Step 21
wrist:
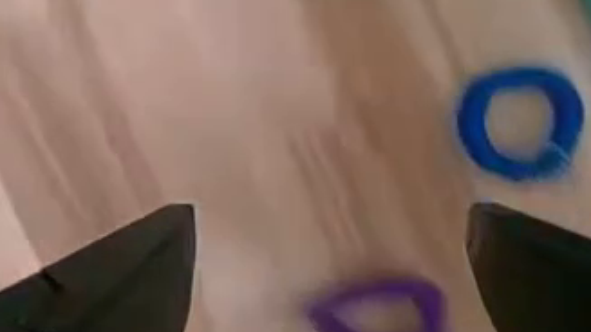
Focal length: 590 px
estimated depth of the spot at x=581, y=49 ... 25.1cm
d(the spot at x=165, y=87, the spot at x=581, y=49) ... 17.6cm
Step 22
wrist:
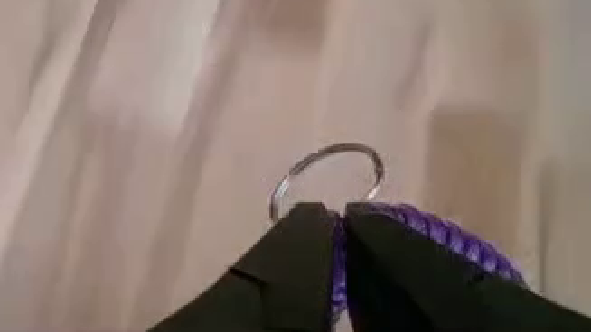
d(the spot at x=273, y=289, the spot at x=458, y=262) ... 2.7cm
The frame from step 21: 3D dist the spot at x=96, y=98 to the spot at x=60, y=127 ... 2.0cm
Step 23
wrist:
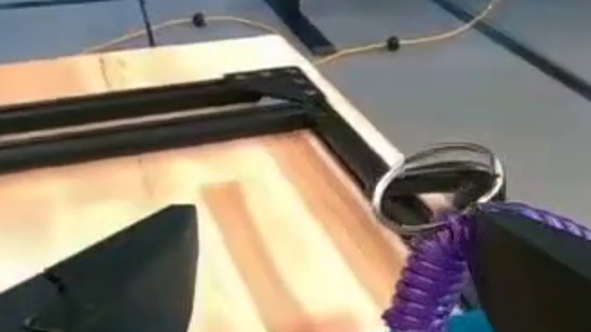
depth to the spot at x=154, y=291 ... 8.1cm
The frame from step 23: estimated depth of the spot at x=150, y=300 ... 8.0cm
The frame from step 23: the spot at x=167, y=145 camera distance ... 48.4cm
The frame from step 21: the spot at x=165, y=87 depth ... 25.2cm
